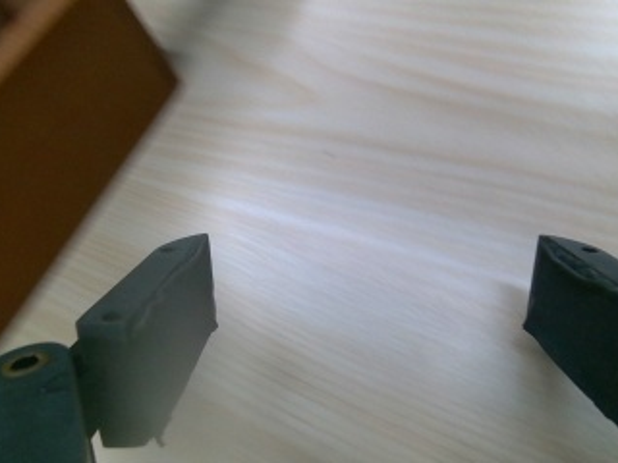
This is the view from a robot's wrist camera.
1. How far does the spot at pixel (x=259, y=346) lie from the point of view of this shot?
12.3 centimeters
2. Report the depth value at the spot at pixel (x=514, y=377).
10.3 centimeters
3. What is the distance between the camera and the spot at pixel (x=190, y=313)?
8.6 centimeters
4. Estimate the distance between the camera and the spot at pixel (x=449, y=213).
12.6 centimeters
5. depth from camera for the spot at pixel (x=95, y=89)
14.6 centimeters
6. How far does the camera sit from the spot at pixel (x=493, y=164)?
12.9 centimeters
7. Report the point-to-point distance between the spot at pixel (x=39, y=70) and the spot at pixel (x=259, y=346).
10.4 centimeters
8. how far away is the spot at pixel (x=39, y=70) from the camera in this shot
12.8 centimeters
